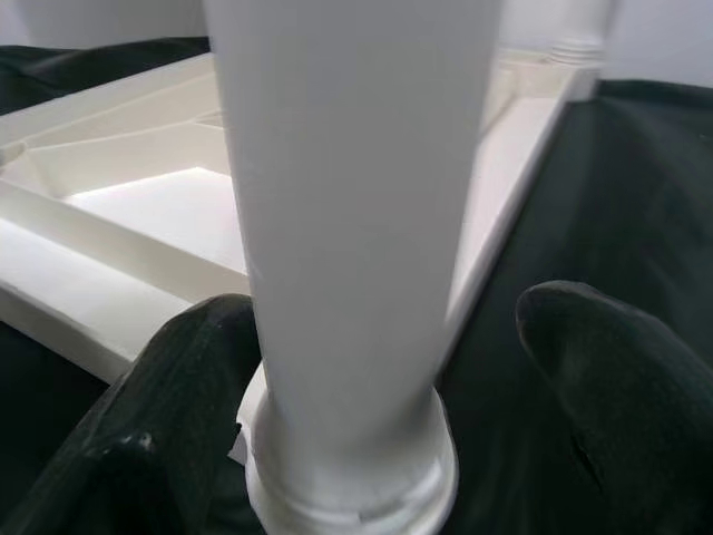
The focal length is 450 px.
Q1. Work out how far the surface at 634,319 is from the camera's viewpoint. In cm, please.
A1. 7.2 centimeters

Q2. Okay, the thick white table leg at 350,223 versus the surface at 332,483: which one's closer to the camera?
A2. the thick white table leg at 350,223

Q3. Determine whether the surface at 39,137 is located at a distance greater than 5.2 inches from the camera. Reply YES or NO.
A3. YES

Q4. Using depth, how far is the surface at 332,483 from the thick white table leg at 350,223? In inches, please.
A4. 2.0 inches

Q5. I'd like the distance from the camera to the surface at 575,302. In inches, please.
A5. 3.2 inches

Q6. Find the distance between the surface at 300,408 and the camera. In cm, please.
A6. 7.6 centimeters

